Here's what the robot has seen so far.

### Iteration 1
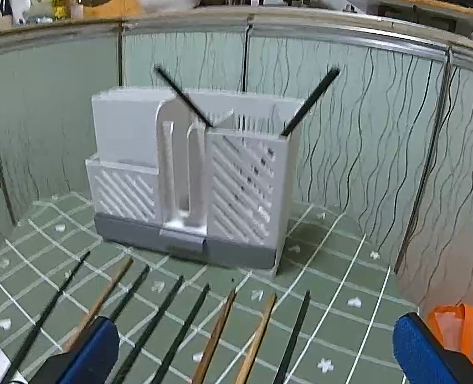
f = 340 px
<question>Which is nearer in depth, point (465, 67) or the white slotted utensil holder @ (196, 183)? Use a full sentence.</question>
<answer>Depth-wise, of point (465, 67) and the white slotted utensil holder @ (196, 183), the nearer is the white slotted utensil holder @ (196, 183).</answer>
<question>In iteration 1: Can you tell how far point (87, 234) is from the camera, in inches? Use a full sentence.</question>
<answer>The range from the camera to point (87, 234) is 17.1 in.</answer>
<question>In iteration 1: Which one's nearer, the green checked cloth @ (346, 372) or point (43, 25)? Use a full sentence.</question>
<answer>Of the green checked cloth @ (346, 372) and point (43, 25), the camera is closer to the green checked cloth @ (346, 372).</answer>

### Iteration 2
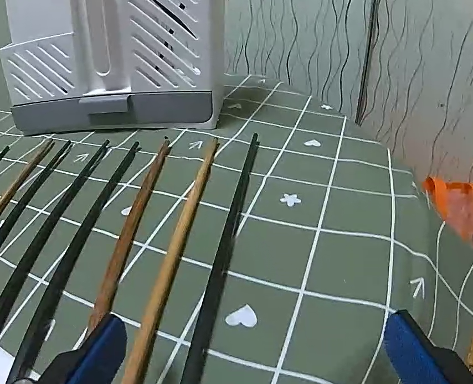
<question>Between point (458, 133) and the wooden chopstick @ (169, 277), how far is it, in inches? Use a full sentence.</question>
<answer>The wooden chopstick @ (169, 277) and point (458, 133) are 27.0 in apart.</answer>
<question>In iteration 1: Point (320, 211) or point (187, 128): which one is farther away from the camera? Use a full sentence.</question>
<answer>In terms of distance to the camera, between point (320, 211) and point (187, 128) the larger belongs to point (320, 211).</answer>
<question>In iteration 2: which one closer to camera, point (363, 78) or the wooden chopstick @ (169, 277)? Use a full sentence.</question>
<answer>Comparing point (363, 78) and the wooden chopstick @ (169, 277), the smaller distance from the camera belongs to the wooden chopstick @ (169, 277).</answer>
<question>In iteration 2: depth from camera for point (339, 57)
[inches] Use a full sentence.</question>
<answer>The distance between the lens and point (339, 57) is 25.2 in.</answer>
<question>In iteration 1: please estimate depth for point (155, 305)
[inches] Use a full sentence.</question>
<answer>The range from the camera to point (155, 305) is 12.9 in.</answer>
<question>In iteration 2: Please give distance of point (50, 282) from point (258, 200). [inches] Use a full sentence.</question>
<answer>Point (258, 200) lies at a distance from point (50, 282) of about 5.8 in.</answer>
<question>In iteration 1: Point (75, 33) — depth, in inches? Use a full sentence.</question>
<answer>Point (75, 33) appears at a camera distance of 32.1 in.</answer>
